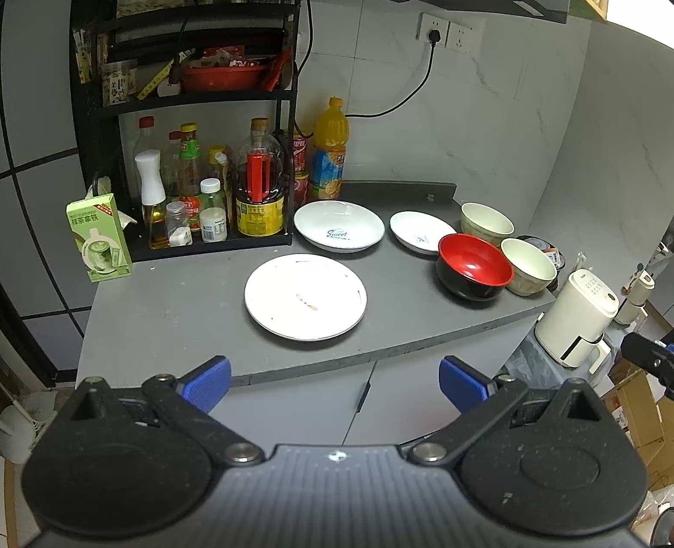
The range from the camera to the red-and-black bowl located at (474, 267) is 63.0 cm.
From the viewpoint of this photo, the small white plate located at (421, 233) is 74.9 cm away.
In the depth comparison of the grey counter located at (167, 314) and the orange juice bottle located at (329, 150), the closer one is the grey counter.
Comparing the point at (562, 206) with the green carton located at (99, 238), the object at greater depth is the point at (562, 206).
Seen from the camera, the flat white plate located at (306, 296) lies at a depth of 53.4 cm.
